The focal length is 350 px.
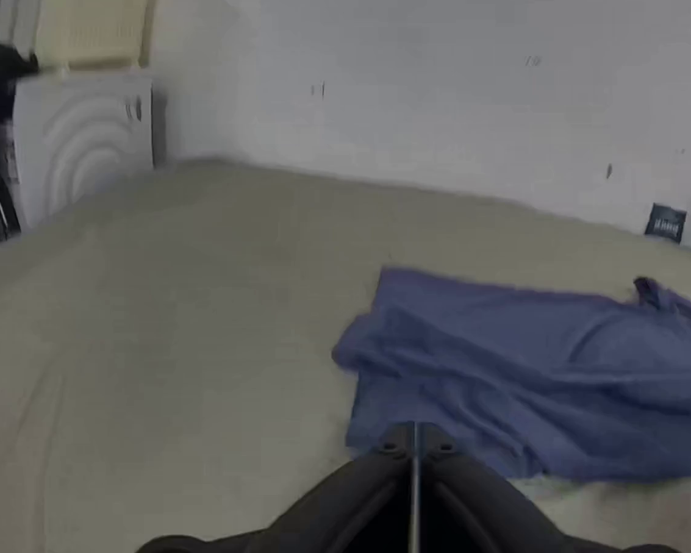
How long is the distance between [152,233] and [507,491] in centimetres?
62.2

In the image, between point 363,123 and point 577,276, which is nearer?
point 577,276

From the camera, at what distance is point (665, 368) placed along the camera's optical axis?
0.284 meters

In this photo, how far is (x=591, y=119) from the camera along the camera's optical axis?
0.828 meters

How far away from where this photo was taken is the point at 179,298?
0.391 meters

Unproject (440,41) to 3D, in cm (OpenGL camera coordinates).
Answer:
(25.1, 71.6, -86.1)

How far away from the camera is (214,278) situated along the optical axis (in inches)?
17.05

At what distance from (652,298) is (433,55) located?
89.4 cm

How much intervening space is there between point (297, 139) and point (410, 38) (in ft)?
1.603

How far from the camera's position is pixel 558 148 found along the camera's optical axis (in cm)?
90.1

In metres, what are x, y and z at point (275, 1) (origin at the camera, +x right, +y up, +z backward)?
(-0.281, 0.901, -0.913)

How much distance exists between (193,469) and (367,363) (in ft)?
0.581

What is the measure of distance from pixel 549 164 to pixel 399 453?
112.8 cm

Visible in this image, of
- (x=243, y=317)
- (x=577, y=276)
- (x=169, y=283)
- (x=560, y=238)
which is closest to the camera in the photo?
(x=243, y=317)

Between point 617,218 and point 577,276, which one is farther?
point 617,218

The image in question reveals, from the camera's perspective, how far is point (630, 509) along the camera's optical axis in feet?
0.529

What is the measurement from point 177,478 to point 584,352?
16.21 inches

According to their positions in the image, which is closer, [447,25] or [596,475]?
[596,475]

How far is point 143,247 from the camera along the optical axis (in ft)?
1.645

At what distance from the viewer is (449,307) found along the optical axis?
395 mm

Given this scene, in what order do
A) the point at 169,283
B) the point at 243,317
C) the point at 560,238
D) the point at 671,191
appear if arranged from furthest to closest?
the point at 671,191, the point at 560,238, the point at 169,283, the point at 243,317

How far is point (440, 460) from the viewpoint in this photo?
8.3cm

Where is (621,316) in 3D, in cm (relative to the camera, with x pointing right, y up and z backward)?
(39.0, -5.8, -38.2)
